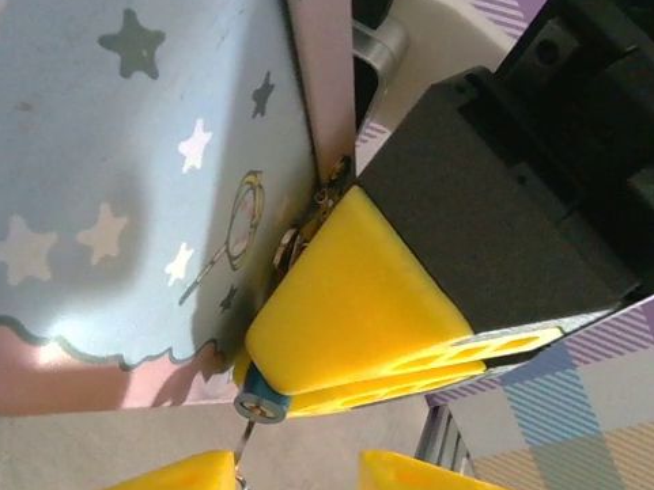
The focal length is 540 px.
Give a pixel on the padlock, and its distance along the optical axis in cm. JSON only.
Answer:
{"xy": [261, 395], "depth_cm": 10.3}

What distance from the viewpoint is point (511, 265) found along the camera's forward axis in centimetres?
10.3

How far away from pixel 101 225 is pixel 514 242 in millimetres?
76

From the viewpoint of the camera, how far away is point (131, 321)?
0.07 metres

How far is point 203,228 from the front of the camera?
8.1 centimetres

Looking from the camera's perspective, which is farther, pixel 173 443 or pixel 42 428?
pixel 173 443

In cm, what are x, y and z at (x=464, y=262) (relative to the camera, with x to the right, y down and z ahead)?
(2.5, 0.3, 10.1)

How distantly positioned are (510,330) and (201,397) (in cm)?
6.2

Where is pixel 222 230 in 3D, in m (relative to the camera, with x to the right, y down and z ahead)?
(-0.017, -0.002, 0.087)

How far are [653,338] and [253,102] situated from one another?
671 millimetres

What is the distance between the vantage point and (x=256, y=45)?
0.07 metres

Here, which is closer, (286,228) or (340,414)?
(286,228)

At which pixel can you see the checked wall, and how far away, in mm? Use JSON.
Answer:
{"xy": [573, 413], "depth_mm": 659}

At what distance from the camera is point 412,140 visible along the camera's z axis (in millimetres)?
108

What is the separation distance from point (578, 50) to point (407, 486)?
96 millimetres

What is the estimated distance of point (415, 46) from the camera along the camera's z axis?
0.16 metres

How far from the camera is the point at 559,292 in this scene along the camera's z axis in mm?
102

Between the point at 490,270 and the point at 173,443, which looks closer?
the point at 490,270

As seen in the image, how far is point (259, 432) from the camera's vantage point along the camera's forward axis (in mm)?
323
